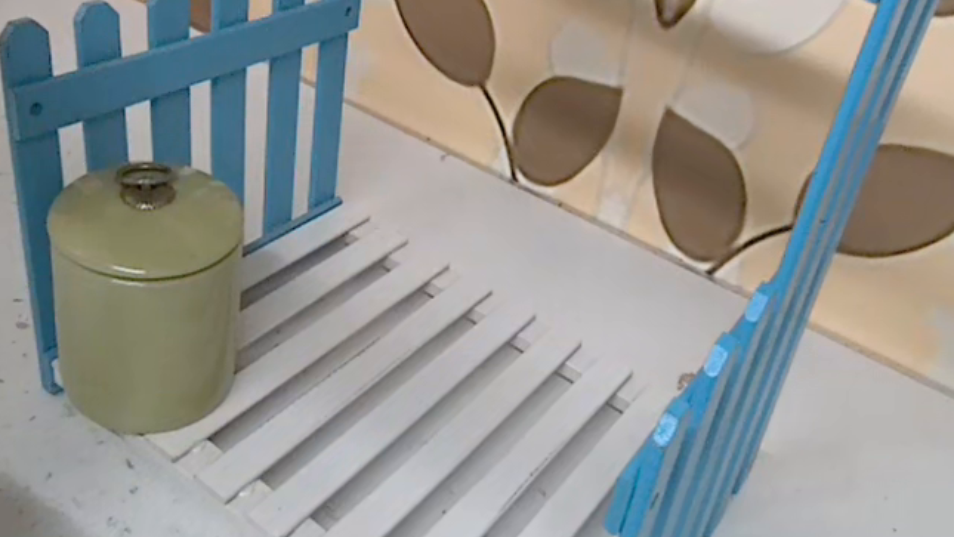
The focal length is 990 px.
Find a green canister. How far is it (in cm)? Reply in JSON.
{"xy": [148, 222], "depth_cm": 41.0}
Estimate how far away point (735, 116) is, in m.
0.643
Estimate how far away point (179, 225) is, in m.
0.415
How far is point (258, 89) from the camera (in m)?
0.601
